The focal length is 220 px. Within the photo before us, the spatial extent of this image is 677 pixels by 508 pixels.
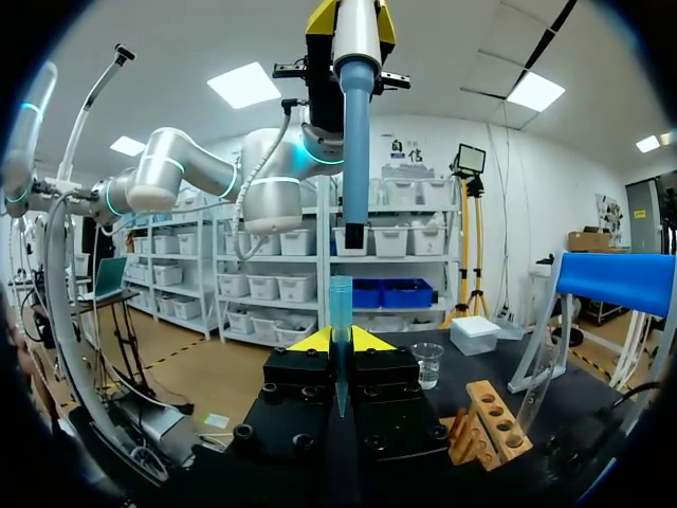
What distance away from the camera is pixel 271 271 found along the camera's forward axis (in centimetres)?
242.7

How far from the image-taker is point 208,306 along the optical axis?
225.3 cm

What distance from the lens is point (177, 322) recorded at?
2153 mm

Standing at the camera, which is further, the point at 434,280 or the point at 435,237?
the point at 434,280

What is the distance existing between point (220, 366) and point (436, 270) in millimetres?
2332

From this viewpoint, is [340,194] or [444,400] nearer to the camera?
[444,400]

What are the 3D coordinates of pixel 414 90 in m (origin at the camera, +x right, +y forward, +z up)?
(0.739, 1.827, 1.636)

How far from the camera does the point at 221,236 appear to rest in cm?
233.2

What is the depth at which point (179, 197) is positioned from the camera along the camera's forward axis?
2.23 metres

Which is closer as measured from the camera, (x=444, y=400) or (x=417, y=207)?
(x=444, y=400)

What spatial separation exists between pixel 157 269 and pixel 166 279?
0.749 feet

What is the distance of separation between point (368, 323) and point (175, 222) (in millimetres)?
2502

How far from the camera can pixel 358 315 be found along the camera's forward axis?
2139mm

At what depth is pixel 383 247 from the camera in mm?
1744

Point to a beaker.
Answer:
[426,362]

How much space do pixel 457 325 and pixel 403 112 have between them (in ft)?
8.40

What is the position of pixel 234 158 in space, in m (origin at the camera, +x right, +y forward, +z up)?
(-1.483, 2.612, 1.212)

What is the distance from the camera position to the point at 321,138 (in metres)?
0.28
